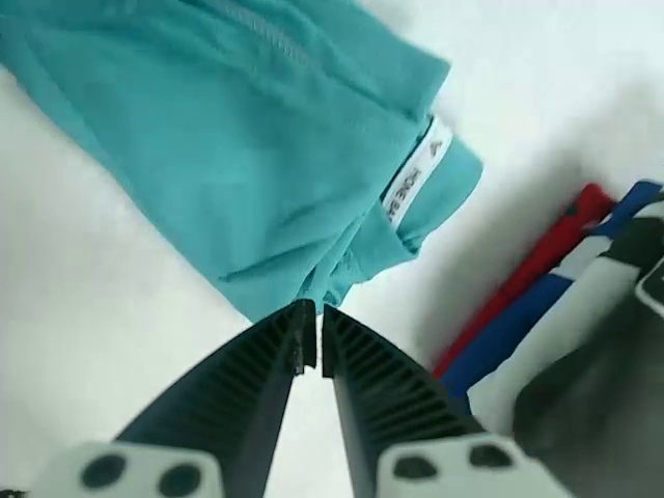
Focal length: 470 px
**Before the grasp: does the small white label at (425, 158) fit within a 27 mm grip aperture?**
yes

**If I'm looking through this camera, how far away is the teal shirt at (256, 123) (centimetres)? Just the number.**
18.5

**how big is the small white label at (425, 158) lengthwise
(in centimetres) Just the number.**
4.3

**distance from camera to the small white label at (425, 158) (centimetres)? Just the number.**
18.8

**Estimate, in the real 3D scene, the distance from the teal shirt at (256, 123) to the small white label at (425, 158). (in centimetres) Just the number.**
6.9

